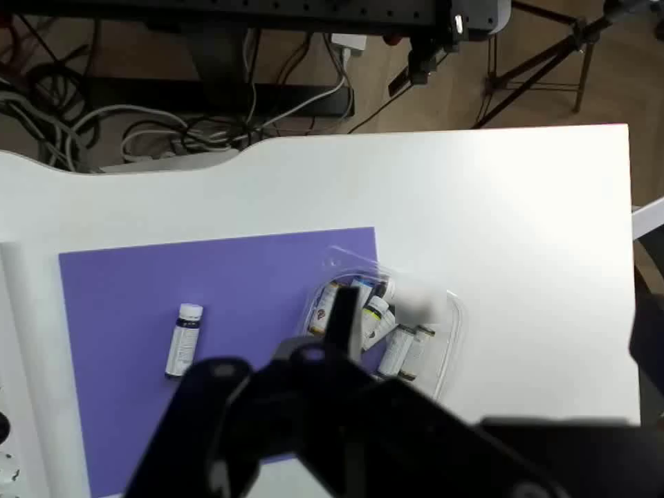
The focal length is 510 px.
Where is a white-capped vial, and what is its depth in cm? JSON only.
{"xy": [185, 334], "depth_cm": 52.5}
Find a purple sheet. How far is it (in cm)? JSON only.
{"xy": [250, 275], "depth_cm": 56.3}
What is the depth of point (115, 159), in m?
1.184
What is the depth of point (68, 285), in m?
0.514
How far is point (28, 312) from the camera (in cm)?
50.7
